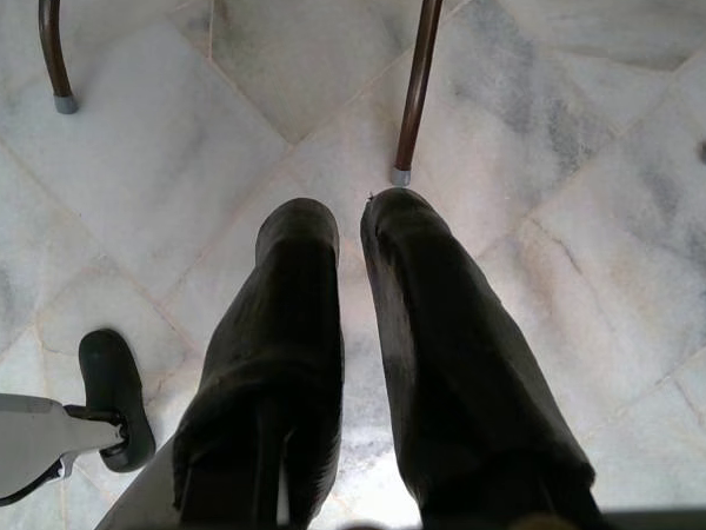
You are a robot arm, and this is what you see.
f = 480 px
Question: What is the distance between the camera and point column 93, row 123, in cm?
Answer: Measured from the camera, point column 93, row 123 is 60.7 cm away.

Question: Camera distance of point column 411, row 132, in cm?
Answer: Point column 411, row 132 lies at roughly 54.3 cm from the camera.

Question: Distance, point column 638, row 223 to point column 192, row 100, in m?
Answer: The real-world distance between point column 638, row 223 and point column 192, row 100 is approximately 0.603 m.

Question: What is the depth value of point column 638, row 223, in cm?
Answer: Point column 638, row 223 sits 61.3 cm from the camera.

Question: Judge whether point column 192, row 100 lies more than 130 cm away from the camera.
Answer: no

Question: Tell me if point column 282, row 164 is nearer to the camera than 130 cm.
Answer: yes

